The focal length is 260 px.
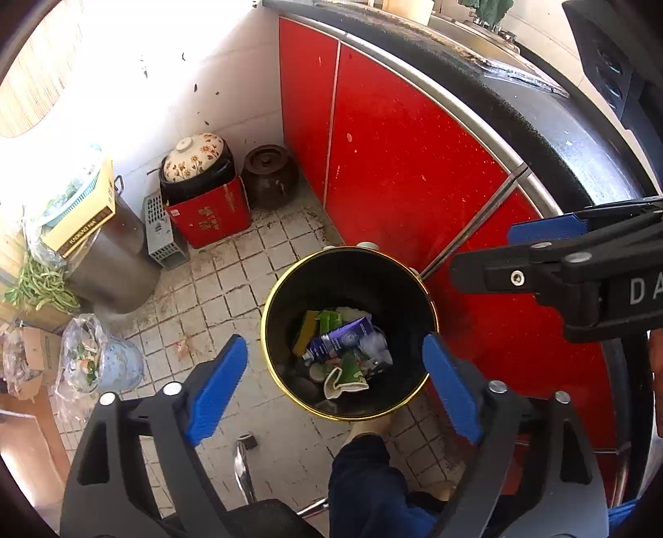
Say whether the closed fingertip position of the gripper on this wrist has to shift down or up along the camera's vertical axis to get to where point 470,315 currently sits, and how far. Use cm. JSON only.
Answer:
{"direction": "down", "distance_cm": 4.1}

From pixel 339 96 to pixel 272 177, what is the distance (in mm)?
456

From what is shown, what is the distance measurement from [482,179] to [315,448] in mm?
816

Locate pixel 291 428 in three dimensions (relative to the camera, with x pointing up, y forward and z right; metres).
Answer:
(-0.499, 0.679, -0.127)

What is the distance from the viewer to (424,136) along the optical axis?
299 mm

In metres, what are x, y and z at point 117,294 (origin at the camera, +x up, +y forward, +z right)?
(-0.093, 0.665, -0.759)

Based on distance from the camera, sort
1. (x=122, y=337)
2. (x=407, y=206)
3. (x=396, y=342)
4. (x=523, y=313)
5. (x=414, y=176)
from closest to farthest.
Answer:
(x=523, y=313) → (x=414, y=176) → (x=407, y=206) → (x=396, y=342) → (x=122, y=337)

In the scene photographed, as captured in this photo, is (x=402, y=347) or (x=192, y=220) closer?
(x=402, y=347)

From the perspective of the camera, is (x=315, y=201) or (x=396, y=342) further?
(x=315, y=201)

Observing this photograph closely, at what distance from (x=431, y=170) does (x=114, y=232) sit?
0.841 meters

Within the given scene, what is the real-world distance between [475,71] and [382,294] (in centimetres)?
39.0

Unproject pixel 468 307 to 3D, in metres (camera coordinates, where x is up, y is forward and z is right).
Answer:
(-0.062, 0.364, 0.218)

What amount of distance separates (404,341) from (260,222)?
0.744 meters

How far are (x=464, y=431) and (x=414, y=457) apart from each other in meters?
0.867

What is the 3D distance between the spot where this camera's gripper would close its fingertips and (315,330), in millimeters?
407

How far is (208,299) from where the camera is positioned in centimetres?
83.3

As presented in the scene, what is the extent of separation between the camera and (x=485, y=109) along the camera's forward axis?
0.164 m

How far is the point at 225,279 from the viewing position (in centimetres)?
87.0

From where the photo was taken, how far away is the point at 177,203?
0.685 meters

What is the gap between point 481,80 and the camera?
15.5cm

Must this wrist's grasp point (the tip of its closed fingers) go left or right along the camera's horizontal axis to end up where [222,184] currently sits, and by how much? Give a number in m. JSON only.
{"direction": "left", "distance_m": 0.338}

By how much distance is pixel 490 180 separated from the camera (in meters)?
0.234

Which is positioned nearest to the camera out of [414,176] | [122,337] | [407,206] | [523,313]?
[523,313]

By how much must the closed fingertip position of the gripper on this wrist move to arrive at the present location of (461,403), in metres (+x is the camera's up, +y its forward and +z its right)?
(-0.009, -0.063, 0.043)

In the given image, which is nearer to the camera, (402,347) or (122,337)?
(402,347)

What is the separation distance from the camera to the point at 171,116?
613 mm

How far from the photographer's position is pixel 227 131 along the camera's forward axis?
79.1 cm
